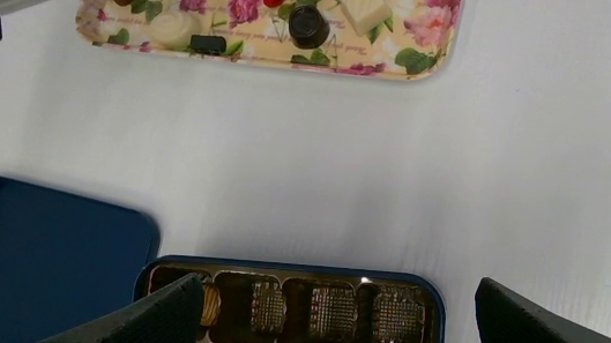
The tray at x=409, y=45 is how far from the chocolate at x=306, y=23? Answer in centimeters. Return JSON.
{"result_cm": 7.1}
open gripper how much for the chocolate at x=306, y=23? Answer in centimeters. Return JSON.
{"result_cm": 2.7}
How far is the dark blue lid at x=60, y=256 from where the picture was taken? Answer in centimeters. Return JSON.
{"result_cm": 35.2}
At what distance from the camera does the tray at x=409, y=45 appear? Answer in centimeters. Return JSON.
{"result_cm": 30.3}
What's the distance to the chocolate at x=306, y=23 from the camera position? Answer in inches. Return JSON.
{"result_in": 12.0}
